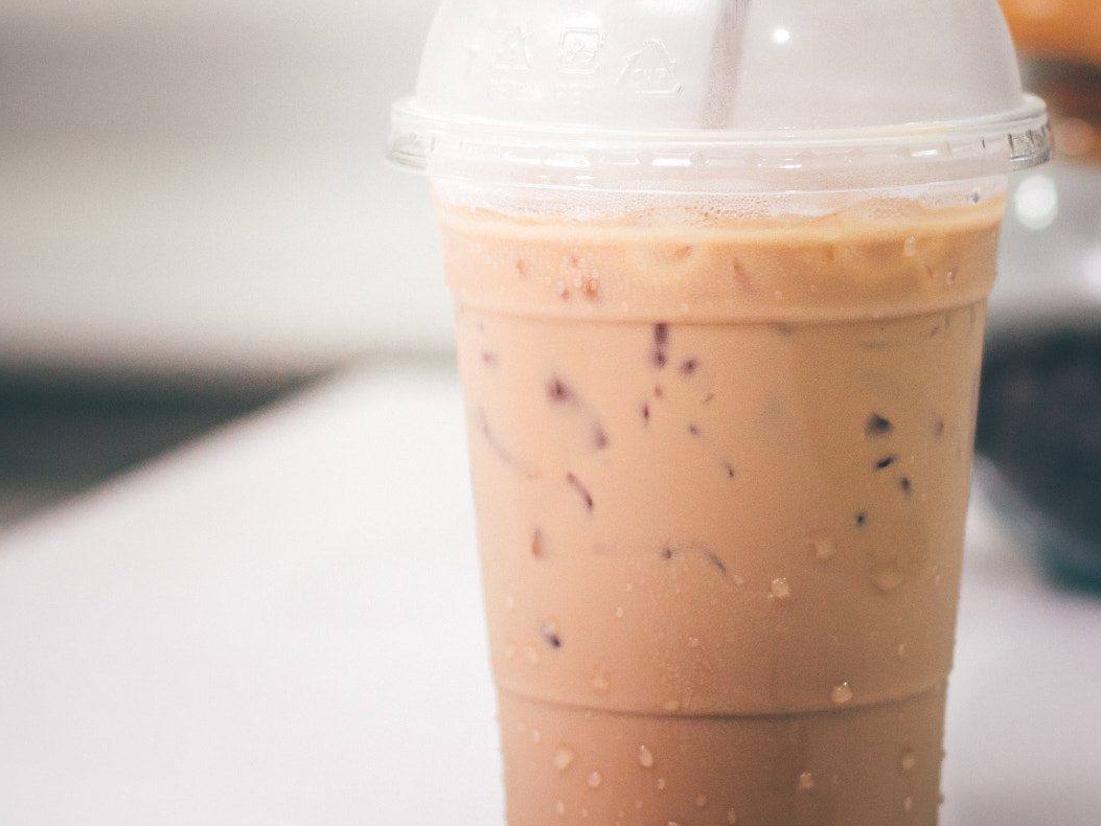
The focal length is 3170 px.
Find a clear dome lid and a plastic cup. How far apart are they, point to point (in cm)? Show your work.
Clear dome lid: at (715, 62), depth: about 47.5 cm
Plastic cup: at (715, 372), depth: about 47.7 cm
Gap across the image: about 4.6 cm
Depth gap = 47.7 - 47.5 = 0.2 cm
Total distance = sqrt(gap across the image^2 + depth gap^2) = sqrt(4.6^2 + 0.2^2) = 4.6 cm
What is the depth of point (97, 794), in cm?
55.0
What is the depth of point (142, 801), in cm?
54.6
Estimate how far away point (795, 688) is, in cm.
48.8
